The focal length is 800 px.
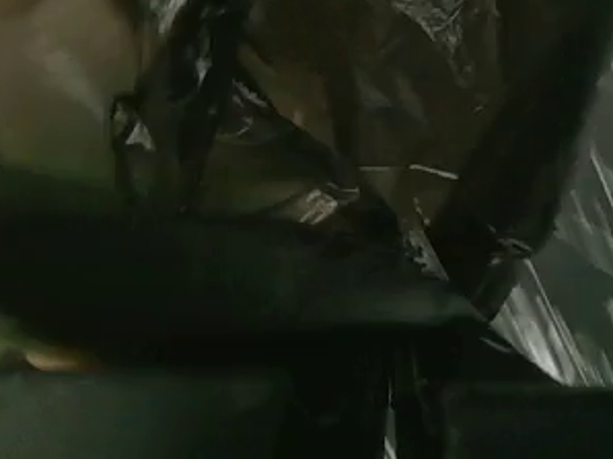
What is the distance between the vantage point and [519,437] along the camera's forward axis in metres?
0.041

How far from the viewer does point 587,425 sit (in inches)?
1.32

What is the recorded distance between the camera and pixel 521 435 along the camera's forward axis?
0.133 feet

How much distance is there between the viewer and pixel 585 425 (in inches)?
1.32

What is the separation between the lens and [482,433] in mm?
42
